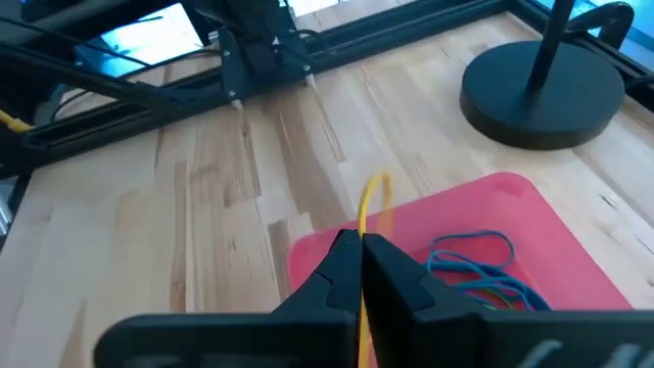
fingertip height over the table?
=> 17.9 cm
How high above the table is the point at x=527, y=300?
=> 1.5 cm
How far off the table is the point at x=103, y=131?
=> 1.7 cm
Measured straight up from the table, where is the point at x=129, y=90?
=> 5.7 cm
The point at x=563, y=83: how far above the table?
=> 2.2 cm
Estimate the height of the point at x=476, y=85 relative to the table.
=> 2.1 cm
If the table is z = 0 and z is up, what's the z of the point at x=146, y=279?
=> 0.0 cm
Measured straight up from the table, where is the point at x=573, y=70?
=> 2.3 cm
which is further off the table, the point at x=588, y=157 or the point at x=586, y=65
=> The point at x=586, y=65
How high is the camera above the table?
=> 27.8 cm
